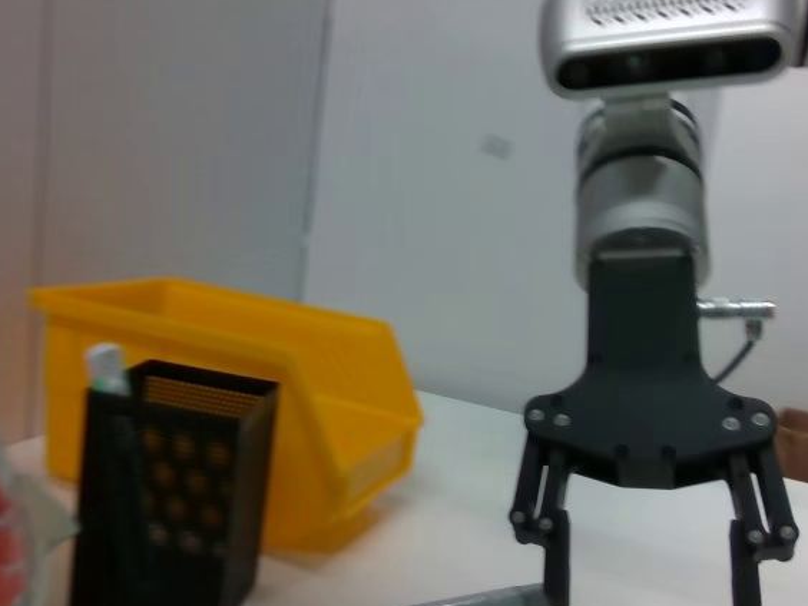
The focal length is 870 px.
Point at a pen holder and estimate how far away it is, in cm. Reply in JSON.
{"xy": [175, 453], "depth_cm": 38.4}
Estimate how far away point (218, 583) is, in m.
0.394
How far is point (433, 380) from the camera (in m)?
0.971
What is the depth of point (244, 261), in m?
0.883
